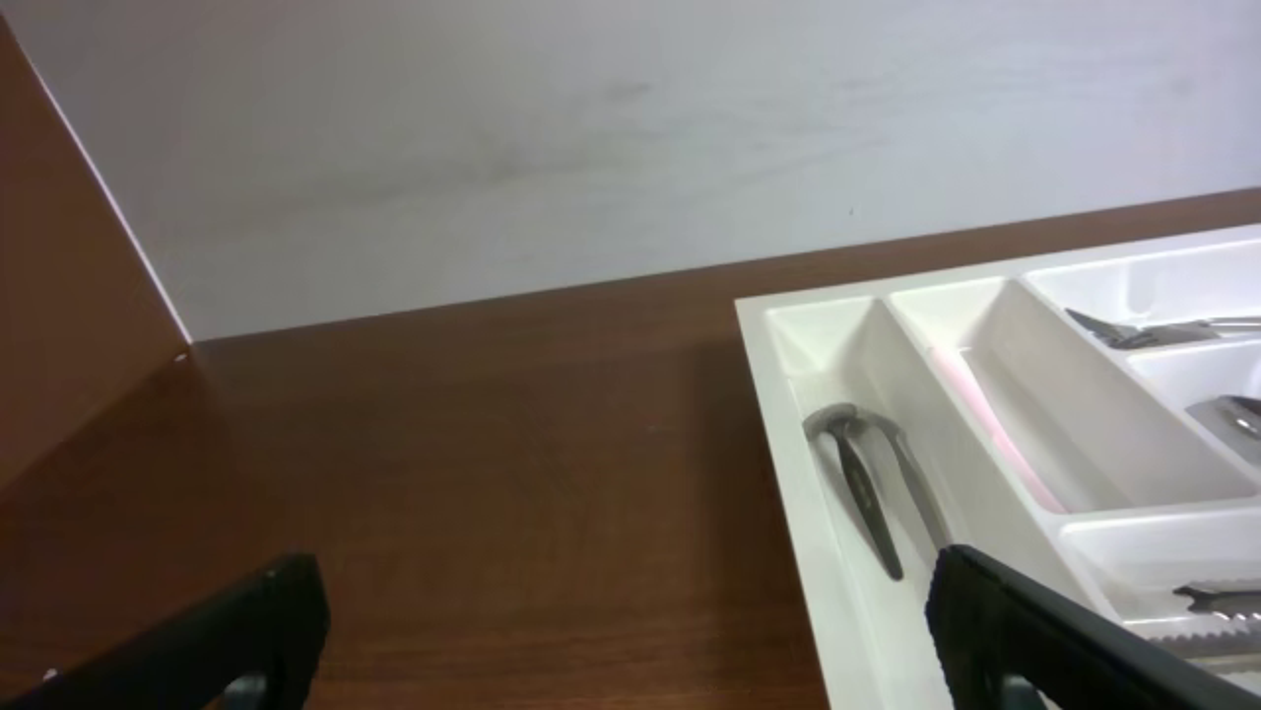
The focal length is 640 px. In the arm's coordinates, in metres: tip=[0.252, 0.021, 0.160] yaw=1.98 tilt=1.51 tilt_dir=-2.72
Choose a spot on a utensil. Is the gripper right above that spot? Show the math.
Utensil: at (1228, 600)
Where the gripper would land: below the picture
Gap right in the picture ≈ 0.192 m
Gap up in the picture ≈ 0.090 m
Picture right, in the arm's axes = (cos(yaw), sin(yaw)) = (cos(1.98), sin(1.98)) = (-0.398, 0.917)
Picture up, in the arm's axes = (-sin(yaw), cos(yaw)) = (-0.917, -0.398)
Move = gap right · picture right + gap up · picture up = 0.192 · (-0.398, 0.917) + 0.090 · (-0.917, -0.398) = (-0.159, 0.140) m
Target = tip + move = (0.252, 0.021) + (-0.159, 0.140) = (0.093, 0.161) m
Distance to move = √((-0.159)² + 0.140²) = 0.212 m
Lined up (within 0.02 m)? 0.212 ≥ 0.02, so no
